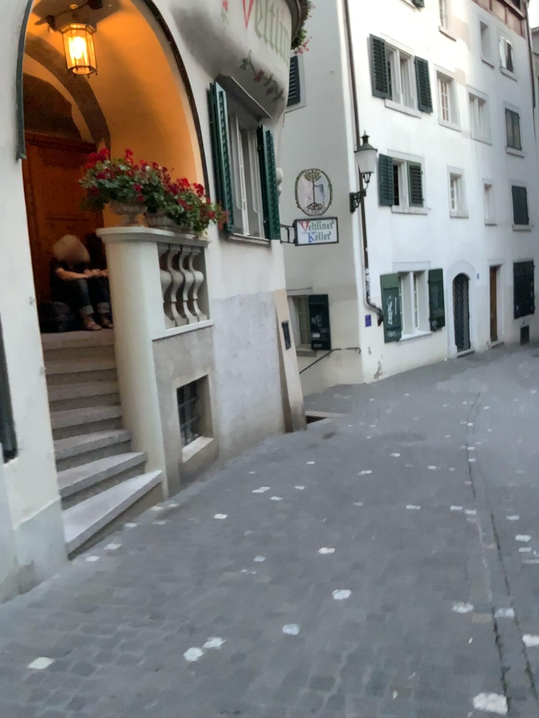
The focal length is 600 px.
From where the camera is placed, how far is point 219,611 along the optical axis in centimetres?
294

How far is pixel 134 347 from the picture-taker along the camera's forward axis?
4871 mm

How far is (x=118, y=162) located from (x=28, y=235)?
1.00m

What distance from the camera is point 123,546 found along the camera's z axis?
391 cm

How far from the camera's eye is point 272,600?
10.1 feet

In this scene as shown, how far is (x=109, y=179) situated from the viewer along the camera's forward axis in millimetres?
4676

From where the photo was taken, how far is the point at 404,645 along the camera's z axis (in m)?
2.61

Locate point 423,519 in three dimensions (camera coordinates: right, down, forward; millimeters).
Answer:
(1147, 1237, 4410)

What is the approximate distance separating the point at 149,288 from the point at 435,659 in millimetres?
3410

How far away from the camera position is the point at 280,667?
2.43 metres

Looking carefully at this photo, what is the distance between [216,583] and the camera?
3287 millimetres

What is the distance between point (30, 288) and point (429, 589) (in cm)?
278

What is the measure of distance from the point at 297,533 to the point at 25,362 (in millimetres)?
2122

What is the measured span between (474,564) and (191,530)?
188 centimetres

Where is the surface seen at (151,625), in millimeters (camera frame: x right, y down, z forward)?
(-545, 1282, 2795)

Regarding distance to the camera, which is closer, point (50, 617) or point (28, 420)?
point (50, 617)

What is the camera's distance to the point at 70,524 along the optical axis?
3.94m

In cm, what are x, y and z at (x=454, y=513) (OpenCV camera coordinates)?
(140, 122, 450)

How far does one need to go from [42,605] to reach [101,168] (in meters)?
3.22
